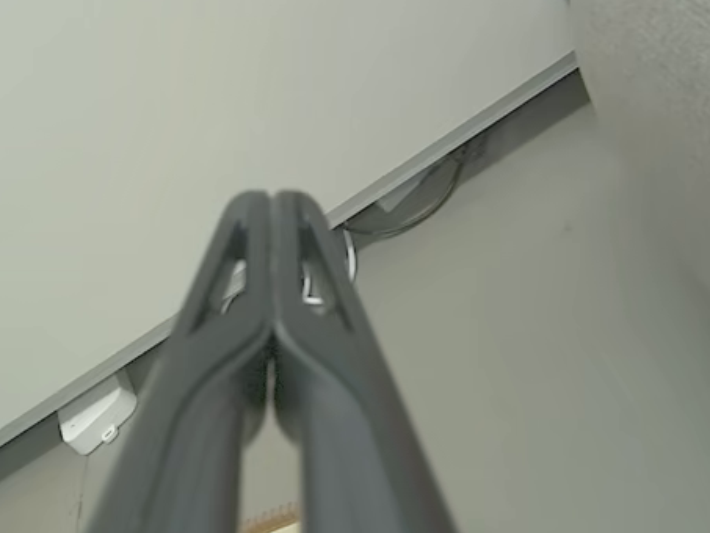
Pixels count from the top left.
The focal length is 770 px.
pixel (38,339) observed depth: 0.821 m.
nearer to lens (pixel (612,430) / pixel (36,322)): Pixel (612,430).
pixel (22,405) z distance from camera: 0.873 m.
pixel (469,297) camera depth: 0.746 m.
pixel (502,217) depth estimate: 0.789 m.
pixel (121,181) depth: 0.726 m.
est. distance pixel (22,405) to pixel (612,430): 0.636 m.
